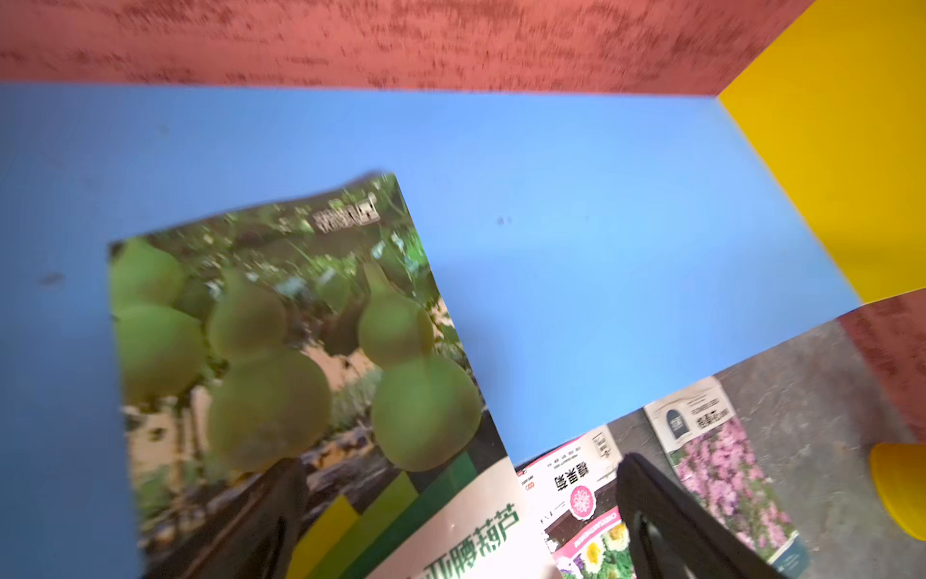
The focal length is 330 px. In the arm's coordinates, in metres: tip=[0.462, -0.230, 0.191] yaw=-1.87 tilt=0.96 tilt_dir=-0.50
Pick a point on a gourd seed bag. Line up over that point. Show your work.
Gourd seed bag: at (301, 351)
Going straight down, the gripper lands at: (438, 469)
Error right in the image ≈ -0.055 m
Error up in the image ≈ 0.038 m
Image right, in the arm's axes = (cos(yaw), sin(yaw)) = (cos(-1.87), sin(-1.87)) = (-0.295, -0.956)
Image up, in the arm's axes = (-sin(yaw), cos(yaw)) = (0.956, -0.295)
Move = error right × image right + error up × image up = -0.055 × (-0.295, -0.956) + 0.038 × (0.956, -0.295) = (0.053, 0.041) m
New position = tip + move = (0.462, -0.230) + (0.053, 0.041) = (0.515, -0.189) m
Length of the move = √(0.053² + 0.041²) = 0.067 m
Lined up before the move (within 0.02 m)? 0.067 ≥ 0.02, so no
